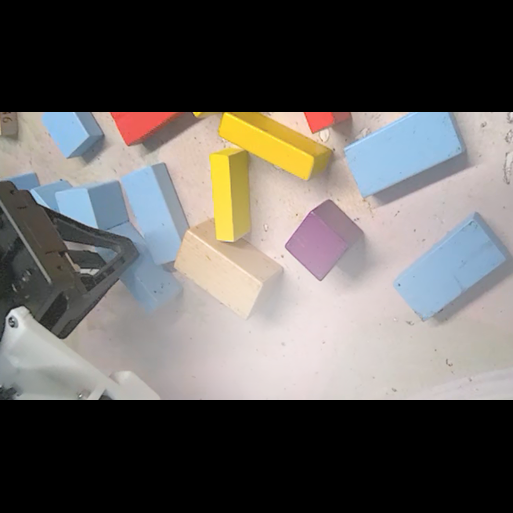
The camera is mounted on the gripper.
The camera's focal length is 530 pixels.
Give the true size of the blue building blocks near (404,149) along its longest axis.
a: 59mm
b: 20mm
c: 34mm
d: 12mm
a

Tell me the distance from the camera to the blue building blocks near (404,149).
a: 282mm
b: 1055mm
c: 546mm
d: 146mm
a

